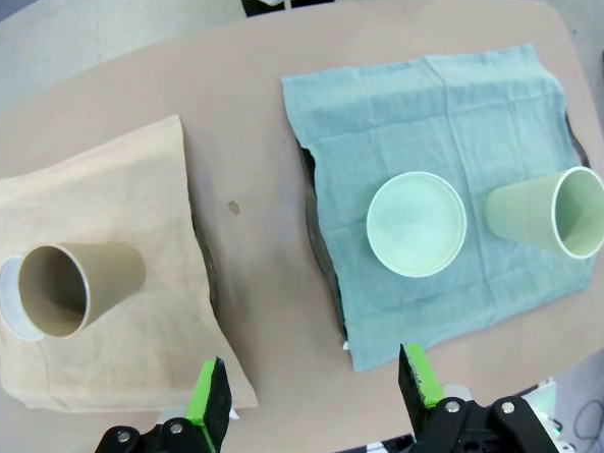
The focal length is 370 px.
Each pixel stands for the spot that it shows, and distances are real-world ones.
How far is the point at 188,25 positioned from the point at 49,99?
0.990 metres

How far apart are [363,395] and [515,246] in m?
0.272

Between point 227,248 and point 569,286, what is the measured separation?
455 mm

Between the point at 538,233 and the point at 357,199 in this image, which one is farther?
the point at 357,199

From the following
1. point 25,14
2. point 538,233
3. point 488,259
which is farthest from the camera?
point 25,14

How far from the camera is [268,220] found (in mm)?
433

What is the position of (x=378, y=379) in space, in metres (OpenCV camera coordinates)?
(0.101, 0.199, 0.448)

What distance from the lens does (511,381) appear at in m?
0.405

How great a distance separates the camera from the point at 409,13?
1.472 feet

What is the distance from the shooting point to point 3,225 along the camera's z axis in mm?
361

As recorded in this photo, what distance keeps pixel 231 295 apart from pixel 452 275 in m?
0.262

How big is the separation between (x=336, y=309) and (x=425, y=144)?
223 mm

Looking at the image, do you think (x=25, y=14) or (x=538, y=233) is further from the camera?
(x=25, y=14)

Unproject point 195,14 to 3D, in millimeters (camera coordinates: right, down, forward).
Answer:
(-390, -791, 1180)

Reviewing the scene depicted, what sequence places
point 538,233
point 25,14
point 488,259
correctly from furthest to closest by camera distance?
1. point 25,14
2. point 488,259
3. point 538,233

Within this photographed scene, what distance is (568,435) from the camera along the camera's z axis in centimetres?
136.3

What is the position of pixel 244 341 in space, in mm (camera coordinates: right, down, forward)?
(-69, 141, 434)

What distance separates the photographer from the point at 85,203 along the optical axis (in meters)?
0.383

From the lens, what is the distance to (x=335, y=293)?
0.414m

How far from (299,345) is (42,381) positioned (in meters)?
0.356

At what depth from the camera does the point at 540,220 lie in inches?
11.06

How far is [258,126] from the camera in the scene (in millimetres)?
426

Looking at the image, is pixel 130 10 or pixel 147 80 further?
pixel 130 10
